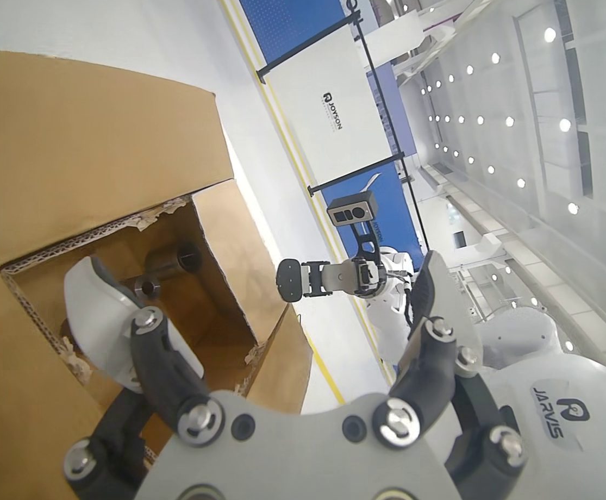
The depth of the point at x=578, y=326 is 4.03 meters.
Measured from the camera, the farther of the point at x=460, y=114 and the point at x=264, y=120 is the point at x=460, y=114.
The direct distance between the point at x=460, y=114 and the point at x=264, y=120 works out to 5.82 meters.
